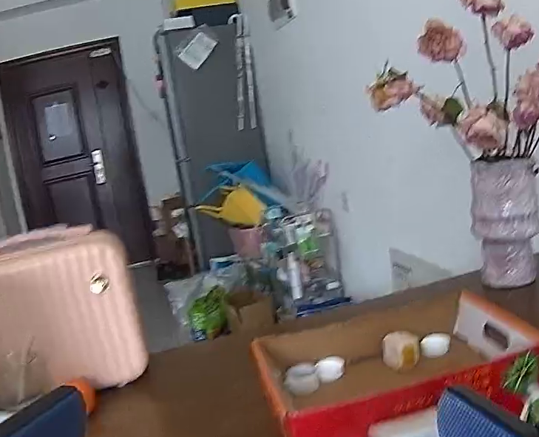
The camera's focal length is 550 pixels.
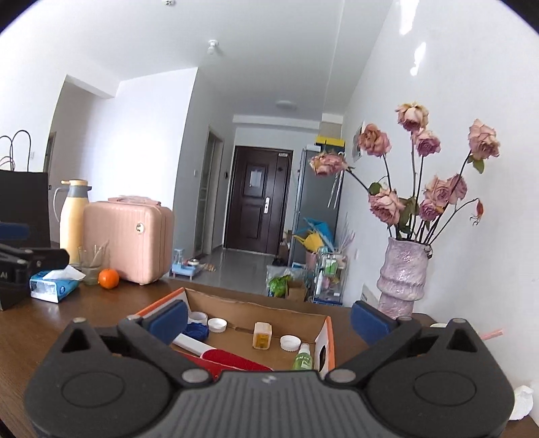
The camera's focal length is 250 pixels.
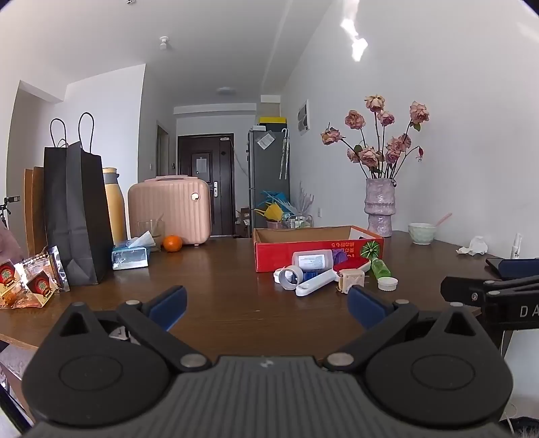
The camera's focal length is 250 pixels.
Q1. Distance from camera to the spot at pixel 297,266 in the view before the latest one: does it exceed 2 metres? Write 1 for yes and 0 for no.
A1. 1

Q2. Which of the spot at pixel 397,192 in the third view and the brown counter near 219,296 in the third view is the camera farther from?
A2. spot at pixel 397,192 in the third view

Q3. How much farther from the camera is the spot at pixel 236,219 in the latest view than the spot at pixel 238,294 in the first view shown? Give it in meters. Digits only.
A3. 2.10

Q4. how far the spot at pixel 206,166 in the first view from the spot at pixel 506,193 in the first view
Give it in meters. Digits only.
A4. 2.59

